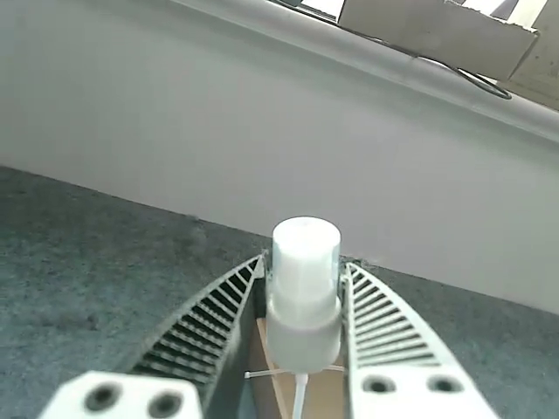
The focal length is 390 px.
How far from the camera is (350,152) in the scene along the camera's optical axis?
1.574ft

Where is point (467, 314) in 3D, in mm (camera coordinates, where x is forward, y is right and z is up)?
(522, 249, -139)

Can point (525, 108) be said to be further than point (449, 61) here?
Yes

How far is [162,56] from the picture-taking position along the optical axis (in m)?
0.423

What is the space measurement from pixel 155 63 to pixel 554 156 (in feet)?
1.600

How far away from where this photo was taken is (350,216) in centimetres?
52.0

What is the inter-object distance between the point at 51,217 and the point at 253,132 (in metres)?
0.239

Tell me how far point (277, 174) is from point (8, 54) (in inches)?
12.52

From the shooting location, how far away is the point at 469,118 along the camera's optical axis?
0.465 m

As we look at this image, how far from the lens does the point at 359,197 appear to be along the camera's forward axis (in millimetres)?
508

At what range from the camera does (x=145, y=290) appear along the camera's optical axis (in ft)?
1.234

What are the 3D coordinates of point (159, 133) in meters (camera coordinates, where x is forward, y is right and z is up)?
(0.462, -0.140, 0.089)

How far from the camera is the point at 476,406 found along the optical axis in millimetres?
69

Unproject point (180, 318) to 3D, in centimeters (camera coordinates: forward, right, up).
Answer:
(9.9, -2.5, -2.7)

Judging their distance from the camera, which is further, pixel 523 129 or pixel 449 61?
pixel 523 129

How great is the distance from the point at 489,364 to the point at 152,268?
387 millimetres

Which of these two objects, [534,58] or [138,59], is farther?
[534,58]

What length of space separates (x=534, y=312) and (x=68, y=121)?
0.685 metres

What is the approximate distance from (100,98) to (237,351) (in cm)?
42.0

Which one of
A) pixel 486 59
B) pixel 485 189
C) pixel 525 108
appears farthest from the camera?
pixel 485 189

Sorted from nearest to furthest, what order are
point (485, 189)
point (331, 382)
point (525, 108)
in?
point (331, 382) → point (525, 108) → point (485, 189)

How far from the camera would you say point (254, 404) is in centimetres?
31.1

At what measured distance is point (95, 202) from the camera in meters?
0.470
